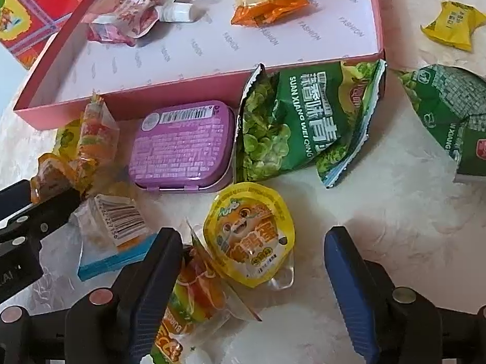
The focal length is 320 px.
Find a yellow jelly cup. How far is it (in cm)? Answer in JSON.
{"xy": [252, 235], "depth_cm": 11.7}
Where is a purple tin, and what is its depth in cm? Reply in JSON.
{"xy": [182, 143], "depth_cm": 15.1}
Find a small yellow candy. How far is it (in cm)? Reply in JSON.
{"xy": [455, 24], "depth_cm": 14.0}
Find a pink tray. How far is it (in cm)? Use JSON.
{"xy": [171, 94], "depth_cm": 16.2}
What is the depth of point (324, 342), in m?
0.10
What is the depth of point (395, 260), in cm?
11.0
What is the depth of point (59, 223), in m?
0.14
